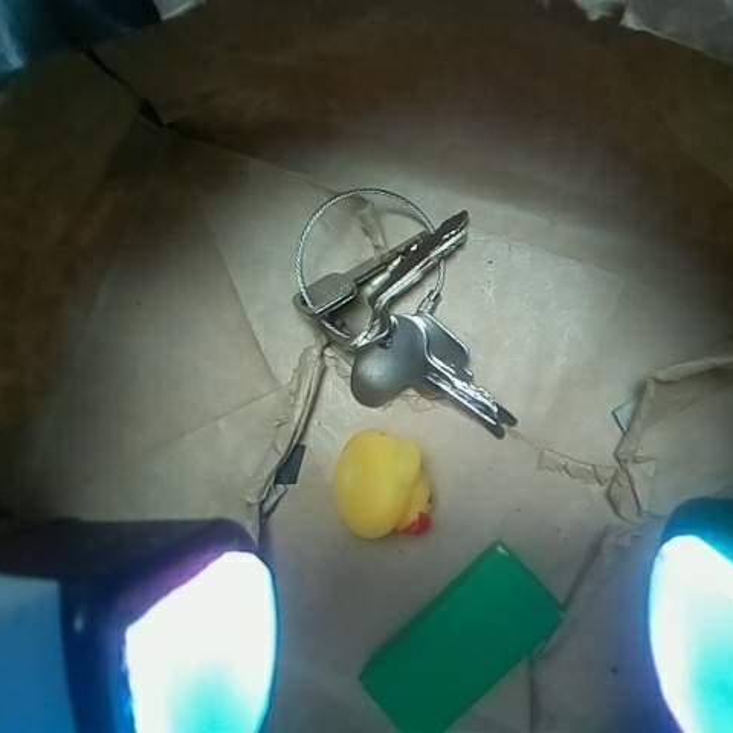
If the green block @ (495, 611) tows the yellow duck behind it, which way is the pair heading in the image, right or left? right
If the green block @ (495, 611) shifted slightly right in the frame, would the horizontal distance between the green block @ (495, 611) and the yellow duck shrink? no
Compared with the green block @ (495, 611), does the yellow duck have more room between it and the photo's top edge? no
